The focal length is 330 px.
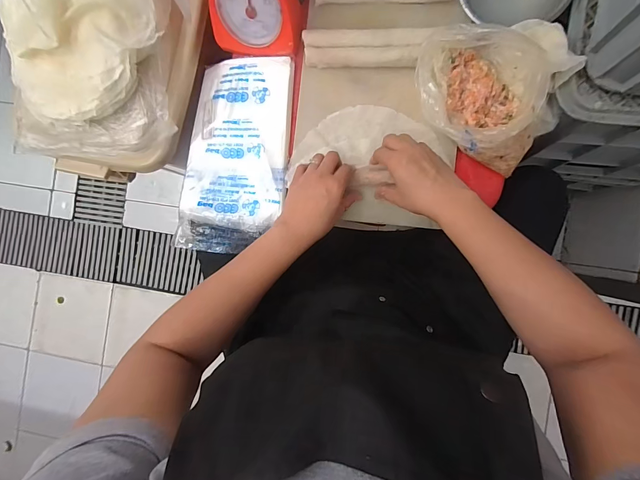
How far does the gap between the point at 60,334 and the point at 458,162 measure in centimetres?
152.2

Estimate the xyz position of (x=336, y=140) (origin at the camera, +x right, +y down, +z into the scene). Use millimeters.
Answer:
(27, -166, 545)

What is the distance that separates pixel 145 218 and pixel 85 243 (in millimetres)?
277

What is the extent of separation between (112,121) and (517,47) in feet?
2.066

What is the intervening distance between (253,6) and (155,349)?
514mm

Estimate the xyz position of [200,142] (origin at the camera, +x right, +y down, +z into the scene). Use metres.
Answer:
(-0.207, -0.171, 0.571)

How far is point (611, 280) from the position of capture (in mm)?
813

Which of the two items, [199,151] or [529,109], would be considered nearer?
[529,109]

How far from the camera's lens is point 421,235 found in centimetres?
53.7

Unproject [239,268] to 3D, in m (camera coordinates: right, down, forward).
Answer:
(-0.101, 0.035, 0.413)

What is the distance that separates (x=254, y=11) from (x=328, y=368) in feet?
1.780

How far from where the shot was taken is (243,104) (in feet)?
1.820

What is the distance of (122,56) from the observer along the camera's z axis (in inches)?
19.41

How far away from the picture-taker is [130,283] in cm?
124.5

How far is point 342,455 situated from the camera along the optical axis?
200 millimetres

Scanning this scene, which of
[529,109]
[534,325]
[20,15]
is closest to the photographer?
[534,325]

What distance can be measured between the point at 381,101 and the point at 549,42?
234 millimetres

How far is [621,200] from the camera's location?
2.709ft

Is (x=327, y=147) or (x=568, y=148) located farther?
(x=568, y=148)

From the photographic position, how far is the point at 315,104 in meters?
0.556

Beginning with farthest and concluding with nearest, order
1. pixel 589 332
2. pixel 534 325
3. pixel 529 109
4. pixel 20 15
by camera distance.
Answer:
pixel 20 15 > pixel 529 109 > pixel 534 325 > pixel 589 332

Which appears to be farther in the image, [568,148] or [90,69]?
[568,148]

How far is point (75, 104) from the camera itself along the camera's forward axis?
0.533 metres
